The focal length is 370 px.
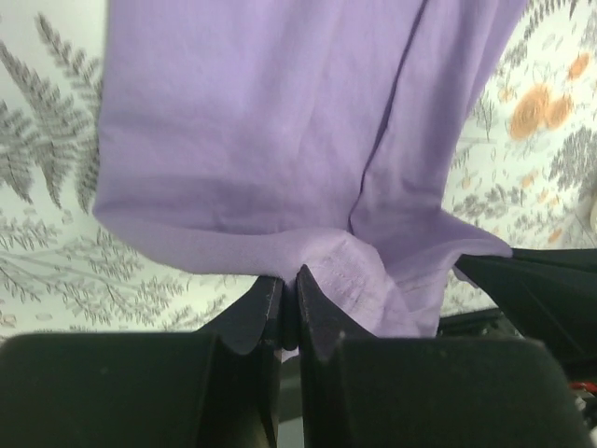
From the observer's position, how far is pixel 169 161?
0.200 metres

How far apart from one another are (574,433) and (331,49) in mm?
214

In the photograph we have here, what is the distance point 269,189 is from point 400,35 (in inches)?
4.90

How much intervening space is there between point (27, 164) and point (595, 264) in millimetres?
291

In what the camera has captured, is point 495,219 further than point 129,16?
Yes

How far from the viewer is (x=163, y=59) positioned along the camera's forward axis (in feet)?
0.574

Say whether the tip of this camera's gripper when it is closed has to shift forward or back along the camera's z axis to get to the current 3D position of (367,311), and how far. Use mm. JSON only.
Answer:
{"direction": "forward", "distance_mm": 58}

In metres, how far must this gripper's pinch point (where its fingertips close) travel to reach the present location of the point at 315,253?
0.018

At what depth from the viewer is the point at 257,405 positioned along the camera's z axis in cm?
7.2

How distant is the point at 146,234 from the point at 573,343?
241 mm

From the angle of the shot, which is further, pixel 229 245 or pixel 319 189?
pixel 319 189

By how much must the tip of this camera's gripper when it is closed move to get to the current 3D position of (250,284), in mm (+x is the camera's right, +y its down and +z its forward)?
(-29, 25, 126)

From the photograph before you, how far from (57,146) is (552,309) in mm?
277

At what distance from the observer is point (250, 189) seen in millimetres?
230

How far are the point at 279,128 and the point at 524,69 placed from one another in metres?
0.212

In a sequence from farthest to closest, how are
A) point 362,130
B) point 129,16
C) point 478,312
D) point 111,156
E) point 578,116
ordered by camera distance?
point 478,312
point 578,116
point 362,130
point 111,156
point 129,16

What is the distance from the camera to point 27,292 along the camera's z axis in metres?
0.206

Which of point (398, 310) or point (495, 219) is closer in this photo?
point (398, 310)

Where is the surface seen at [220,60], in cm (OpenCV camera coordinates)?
(-3.6, -8.6, 18.6)

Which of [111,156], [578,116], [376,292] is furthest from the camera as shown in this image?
[578,116]

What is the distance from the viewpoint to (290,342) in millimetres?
122

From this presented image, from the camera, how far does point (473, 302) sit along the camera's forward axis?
1.470 ft

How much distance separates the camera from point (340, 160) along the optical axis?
249 mm

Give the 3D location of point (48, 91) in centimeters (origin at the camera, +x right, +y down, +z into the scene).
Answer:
(-11.0, -6.2, 16.4)

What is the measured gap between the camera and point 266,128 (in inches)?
8.38

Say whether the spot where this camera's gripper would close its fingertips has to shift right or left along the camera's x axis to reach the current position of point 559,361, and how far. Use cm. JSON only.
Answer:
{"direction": "right", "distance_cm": 2.6}

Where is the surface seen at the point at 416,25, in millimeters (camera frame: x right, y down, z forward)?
(77, -124, 224)
